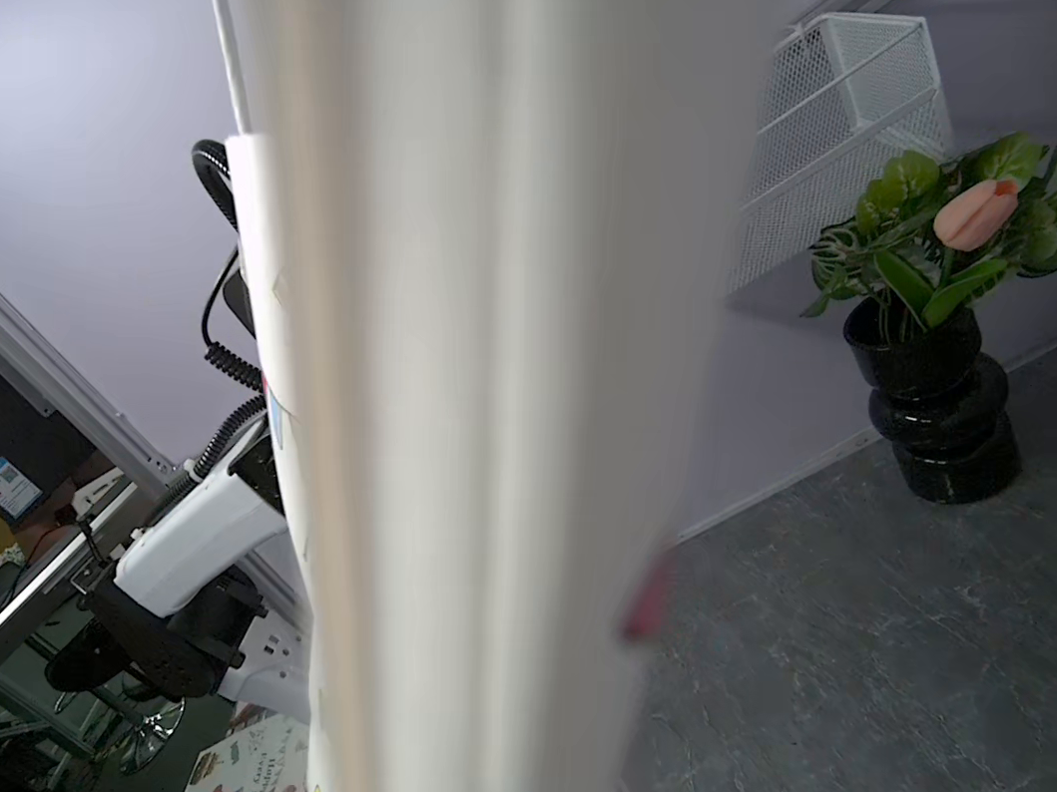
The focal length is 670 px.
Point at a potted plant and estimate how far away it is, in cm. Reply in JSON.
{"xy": [952, 225], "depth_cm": 44.5}
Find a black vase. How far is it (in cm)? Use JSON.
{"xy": [939, 384], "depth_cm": 56.0}
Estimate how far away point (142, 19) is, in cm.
60.5
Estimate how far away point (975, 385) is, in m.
0.564
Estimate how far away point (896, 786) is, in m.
0.494
